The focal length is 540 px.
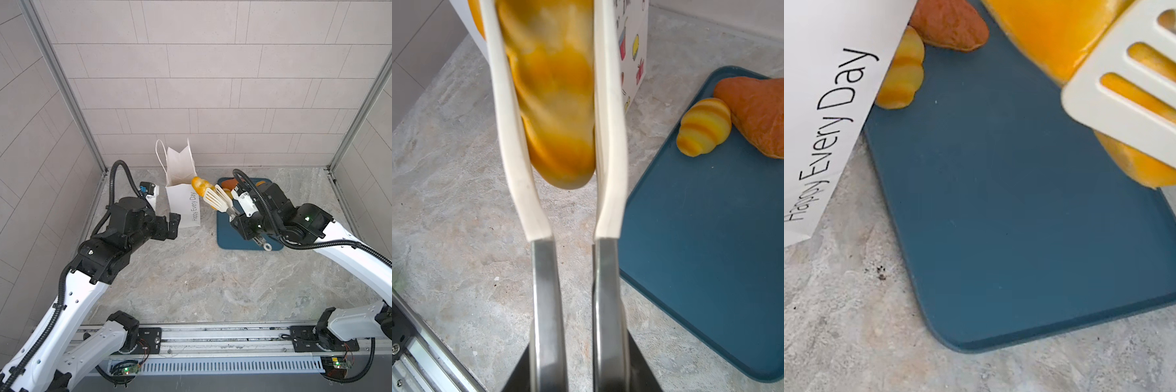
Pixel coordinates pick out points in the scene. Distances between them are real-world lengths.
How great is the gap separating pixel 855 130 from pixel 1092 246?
0.300m

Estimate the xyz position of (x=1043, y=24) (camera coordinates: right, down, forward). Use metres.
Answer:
(0.017, -0.047, 0.168)

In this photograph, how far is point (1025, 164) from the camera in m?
0.543

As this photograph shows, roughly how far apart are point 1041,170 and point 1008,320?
14.4 centimetres

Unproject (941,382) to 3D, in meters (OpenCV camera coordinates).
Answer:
(-0.033, 0.130, 0.428)

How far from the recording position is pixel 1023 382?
0.459 m

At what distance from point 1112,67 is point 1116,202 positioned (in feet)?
1.322

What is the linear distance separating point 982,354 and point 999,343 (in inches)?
0.60

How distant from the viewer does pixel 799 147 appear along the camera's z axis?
0.276m

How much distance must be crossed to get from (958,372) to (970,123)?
21.3 centimetres

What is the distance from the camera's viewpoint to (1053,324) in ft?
1.603

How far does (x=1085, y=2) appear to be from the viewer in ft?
0.541

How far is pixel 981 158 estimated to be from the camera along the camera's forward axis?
0.524 m

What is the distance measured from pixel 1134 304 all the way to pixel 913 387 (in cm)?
21.3

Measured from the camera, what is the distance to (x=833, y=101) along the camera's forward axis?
10.00 inches

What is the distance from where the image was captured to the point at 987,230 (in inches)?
19.54

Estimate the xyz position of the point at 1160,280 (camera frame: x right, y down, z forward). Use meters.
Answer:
(0.146, 0.066, 0.556)

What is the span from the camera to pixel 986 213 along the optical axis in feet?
1.645
